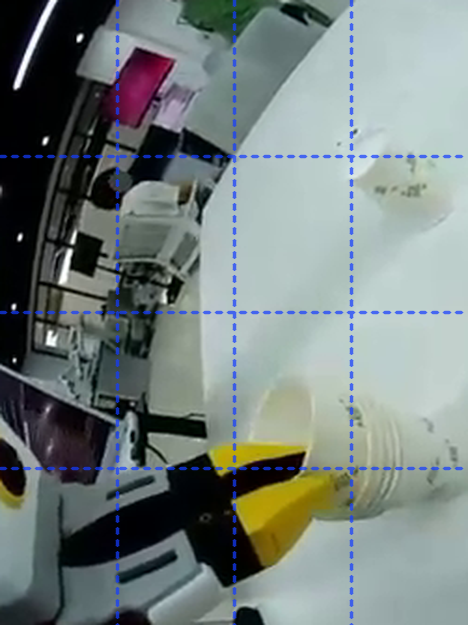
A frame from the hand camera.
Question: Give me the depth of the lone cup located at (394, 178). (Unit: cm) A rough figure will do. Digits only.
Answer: 29

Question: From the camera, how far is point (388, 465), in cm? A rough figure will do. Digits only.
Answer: 17

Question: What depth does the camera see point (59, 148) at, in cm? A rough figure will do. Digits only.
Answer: 461

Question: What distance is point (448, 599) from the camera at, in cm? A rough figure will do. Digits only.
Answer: 19

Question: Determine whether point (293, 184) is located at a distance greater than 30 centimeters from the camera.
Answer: Yes

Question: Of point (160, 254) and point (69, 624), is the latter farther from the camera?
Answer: No

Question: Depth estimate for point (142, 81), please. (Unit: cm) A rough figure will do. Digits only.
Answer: 248

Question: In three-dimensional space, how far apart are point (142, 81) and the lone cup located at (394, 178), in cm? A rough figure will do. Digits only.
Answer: 285

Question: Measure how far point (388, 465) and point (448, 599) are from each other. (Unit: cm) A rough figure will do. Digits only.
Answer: 14

